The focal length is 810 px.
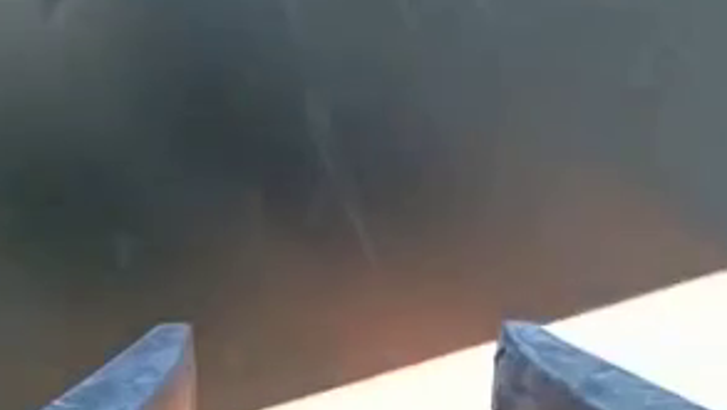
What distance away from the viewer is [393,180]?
0.538 feet

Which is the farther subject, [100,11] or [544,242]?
[544,242]

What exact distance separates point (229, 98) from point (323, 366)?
0.194 ft

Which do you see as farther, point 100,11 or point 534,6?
point 534,6

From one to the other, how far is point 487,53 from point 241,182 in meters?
0.055

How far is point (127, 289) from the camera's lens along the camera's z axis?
0.509 feet

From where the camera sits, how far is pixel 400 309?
171 mm

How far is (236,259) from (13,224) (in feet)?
0.142

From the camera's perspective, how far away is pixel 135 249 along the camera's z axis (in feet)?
0.505

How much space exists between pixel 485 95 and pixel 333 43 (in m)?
0.033

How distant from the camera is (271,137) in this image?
0.156 metres

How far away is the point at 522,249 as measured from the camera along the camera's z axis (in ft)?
0.572

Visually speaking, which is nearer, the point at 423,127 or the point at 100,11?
the point at 100,11

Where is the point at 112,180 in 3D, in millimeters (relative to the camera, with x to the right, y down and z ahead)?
(-48, -5, 150)

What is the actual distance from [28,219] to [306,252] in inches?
2.14

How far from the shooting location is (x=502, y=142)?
168 millimetres

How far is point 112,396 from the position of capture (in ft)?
0.258

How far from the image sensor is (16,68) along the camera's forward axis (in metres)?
0.141

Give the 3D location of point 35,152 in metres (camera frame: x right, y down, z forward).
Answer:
(-0.061, -0.010, 0.145)

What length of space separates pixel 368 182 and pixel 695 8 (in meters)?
0.076

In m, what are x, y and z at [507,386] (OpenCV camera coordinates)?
(0.018, 0.023, 0.103)
